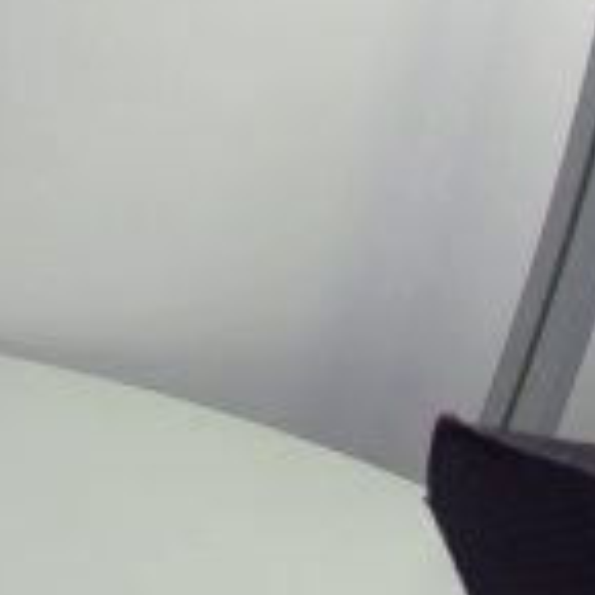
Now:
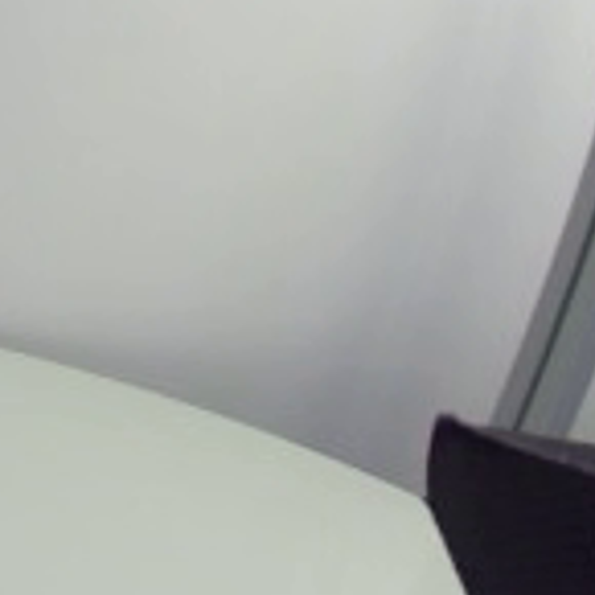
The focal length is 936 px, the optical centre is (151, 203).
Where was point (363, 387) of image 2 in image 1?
[358, 377]
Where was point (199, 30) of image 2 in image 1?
[176, 32]
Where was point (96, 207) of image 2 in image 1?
[83, 212]
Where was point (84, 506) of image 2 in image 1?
[80, 513]
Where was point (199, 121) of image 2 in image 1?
[180, 122]
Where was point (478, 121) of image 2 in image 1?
[460, 107]
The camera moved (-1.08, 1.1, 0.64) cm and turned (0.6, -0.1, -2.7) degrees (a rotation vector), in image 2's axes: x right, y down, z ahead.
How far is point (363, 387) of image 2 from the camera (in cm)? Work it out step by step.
Match in image 1: (358, 377)
Lens distortion: too large to triangulate
Depth ≈ 93.4 cm
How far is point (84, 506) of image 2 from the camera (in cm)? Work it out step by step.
Match in image 1: (80, 513)
Lens distortion: too large to triangulate
Depth ≈ 55.2 cm
